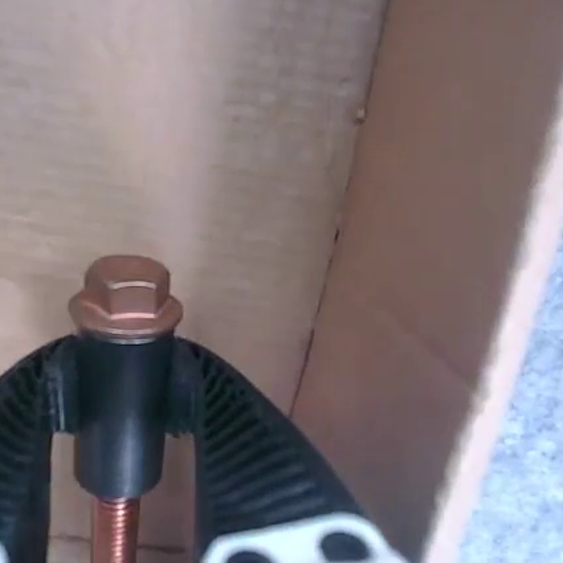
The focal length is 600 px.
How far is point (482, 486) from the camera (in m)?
0.155
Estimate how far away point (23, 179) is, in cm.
14.6
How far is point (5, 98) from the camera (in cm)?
14.3
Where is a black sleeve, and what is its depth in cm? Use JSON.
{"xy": [119, 424], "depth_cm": 11.5}
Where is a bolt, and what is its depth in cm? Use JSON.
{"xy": [126, 296], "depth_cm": 10.9}
